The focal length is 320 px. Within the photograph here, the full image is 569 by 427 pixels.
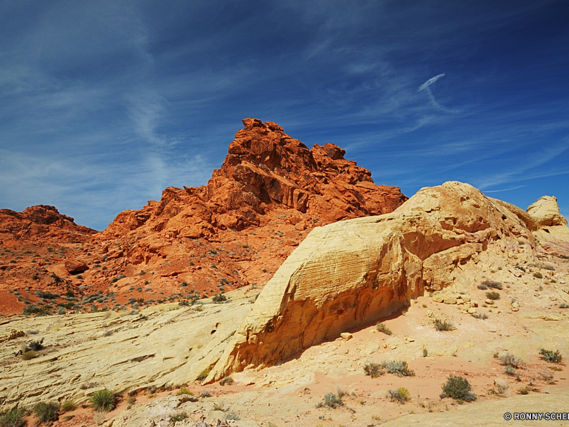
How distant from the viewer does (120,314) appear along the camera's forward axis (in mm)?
16719

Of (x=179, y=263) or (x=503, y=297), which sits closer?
(x=503, y=297)

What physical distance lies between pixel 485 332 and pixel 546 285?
425 cm

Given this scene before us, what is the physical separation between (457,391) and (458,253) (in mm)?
7393

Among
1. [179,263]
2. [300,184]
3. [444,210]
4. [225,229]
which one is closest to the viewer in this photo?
[444,210]

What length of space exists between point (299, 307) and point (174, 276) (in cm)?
2396

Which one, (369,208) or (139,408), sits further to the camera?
(369,208)

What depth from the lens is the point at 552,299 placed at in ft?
36.6

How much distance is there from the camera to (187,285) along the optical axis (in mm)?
29062

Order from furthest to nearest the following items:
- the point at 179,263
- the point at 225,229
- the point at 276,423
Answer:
the point at 225,229 → the point at 179,263 → the point at 276,423

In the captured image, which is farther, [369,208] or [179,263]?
[369,208]

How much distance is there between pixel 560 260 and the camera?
1443 cm

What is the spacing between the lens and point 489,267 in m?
13.1

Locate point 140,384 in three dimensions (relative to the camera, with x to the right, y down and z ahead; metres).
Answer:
(-4.32, 5.12, 9.57)

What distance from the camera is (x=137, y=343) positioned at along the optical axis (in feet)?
39.0

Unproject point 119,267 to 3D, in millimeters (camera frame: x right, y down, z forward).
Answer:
(-18384, 6026, 35521)

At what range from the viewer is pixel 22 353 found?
1121cm

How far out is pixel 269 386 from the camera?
8.48m

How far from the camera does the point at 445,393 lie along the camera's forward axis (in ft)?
23.4

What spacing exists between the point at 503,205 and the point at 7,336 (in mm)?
24287

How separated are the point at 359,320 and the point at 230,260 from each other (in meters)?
27.3

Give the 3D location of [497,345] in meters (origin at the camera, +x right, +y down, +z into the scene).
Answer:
(6.07, 3.77, 9.20)

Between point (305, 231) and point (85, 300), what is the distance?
86.7ft
